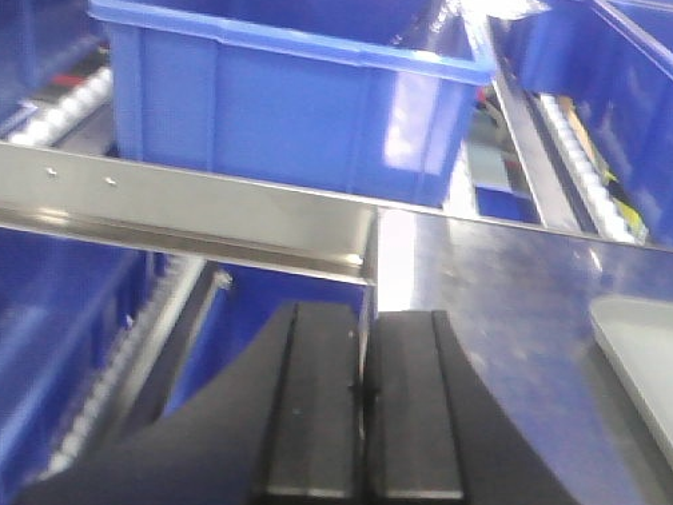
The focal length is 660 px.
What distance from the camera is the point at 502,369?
0.403m

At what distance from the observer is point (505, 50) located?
3.736ft

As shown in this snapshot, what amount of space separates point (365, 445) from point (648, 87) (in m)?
0.752

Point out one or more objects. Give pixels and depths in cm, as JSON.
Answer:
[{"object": "shelf", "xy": [139, 193], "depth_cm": 64.0}]

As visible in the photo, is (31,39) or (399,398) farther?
(31,39)

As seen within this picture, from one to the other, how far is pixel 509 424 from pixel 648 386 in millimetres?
356

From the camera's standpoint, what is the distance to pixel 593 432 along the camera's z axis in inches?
14.38

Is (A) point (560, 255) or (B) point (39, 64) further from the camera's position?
(B) point (39, 64)

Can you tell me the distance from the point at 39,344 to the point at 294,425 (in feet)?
4.130

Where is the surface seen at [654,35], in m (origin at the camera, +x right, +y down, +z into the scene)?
(0.459, -0.313, 0.924)

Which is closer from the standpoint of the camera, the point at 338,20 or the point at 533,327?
the point at 533,327

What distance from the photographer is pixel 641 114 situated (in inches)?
28.82

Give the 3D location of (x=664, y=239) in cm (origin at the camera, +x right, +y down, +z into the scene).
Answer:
(32.8, -1.3, 65.7)

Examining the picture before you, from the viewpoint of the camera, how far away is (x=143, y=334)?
134.4 cm

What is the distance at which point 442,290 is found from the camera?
0.475 m

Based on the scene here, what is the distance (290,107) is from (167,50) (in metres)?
0.118

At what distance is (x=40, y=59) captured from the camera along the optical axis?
804 millimetres

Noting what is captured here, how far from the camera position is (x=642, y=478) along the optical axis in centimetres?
33.9
